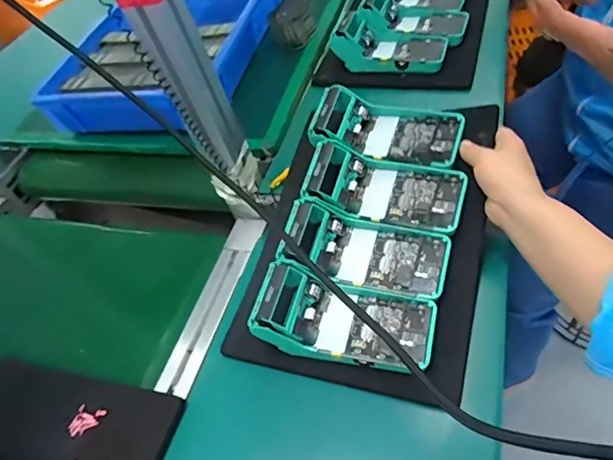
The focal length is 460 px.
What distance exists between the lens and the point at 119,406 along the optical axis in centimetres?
48.9

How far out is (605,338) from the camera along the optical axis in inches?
14.27

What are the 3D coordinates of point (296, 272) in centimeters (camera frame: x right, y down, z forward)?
(-0.9, 4.3, 47.3)

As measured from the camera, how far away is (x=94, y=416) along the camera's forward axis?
48.7cm

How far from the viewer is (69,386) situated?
0.512 m

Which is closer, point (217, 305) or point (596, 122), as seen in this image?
point (217, 305)

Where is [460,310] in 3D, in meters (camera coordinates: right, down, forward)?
(0.157, 0.082, 0.457)

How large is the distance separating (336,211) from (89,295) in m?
0.654

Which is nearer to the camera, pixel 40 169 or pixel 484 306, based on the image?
pixel 484 306

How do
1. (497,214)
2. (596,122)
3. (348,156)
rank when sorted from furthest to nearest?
(596,122) → (348,156) → (497,214)

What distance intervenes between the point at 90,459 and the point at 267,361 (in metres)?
0.186

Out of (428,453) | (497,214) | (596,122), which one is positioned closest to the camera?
(428,453)

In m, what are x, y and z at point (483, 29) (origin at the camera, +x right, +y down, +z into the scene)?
(0.290, -0.326, 0.734)

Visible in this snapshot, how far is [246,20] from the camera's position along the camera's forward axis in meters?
0.757

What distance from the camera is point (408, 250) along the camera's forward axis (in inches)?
19.38

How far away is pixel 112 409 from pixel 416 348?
12.32 inches

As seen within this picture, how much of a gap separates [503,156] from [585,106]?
0.306 metres

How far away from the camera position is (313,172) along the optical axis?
0.511m

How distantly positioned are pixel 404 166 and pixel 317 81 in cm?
31.0

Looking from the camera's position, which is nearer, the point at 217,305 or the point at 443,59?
the point at 217,305

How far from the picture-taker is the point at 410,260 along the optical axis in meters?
0.486

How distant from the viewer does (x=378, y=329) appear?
0.276 metres

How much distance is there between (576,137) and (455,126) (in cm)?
30.3
